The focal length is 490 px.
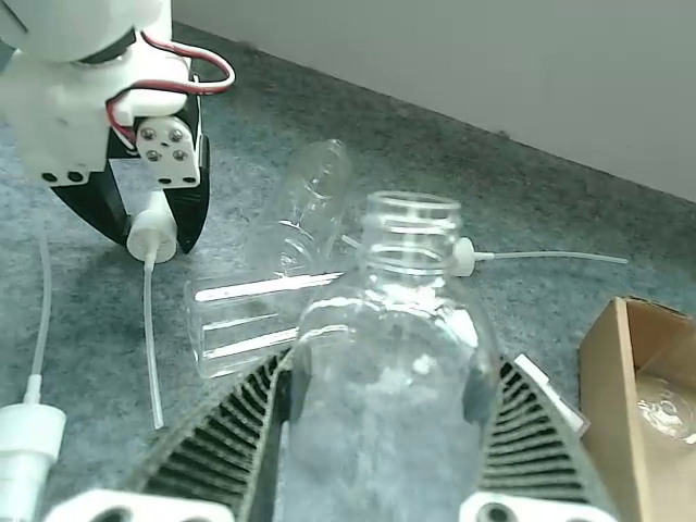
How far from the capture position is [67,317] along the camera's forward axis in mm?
224

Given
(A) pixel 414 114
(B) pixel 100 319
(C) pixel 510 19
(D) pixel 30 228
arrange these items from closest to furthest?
(B) pixel 100 319 < (D) pixel 30 228 < (C) pixel 510 19 < (A) pixel 414 114

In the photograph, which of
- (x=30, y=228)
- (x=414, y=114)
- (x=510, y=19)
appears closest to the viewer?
(x=30, y=228)

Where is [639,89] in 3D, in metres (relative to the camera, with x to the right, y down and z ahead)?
(0.218, -0.134, 0.384)

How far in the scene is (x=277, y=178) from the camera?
332 mm

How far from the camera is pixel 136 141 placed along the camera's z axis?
0.629 feet

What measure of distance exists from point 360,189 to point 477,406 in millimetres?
251

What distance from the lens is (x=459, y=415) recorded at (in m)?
0.106

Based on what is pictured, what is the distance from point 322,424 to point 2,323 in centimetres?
18.3

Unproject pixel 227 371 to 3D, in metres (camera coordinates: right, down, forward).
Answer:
(-0.060, 0.049, 0.221)

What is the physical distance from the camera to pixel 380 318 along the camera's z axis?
4.28 inches

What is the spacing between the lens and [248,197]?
0.312 meters

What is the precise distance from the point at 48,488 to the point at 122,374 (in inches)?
1.96

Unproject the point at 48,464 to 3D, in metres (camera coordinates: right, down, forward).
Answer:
(-0.109, 0.071, 0.171)

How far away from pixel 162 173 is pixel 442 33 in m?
0.295

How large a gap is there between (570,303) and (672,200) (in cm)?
19.5

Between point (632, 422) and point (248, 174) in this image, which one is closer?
point (632, 422)

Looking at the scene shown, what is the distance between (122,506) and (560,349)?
0.249 metres

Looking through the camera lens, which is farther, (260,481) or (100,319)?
(100,319)

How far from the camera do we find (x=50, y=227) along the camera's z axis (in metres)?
0.261

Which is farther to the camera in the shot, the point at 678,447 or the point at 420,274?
the point at 678,447

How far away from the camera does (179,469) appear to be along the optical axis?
0.081 meters

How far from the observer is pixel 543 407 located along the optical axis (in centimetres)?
9.7
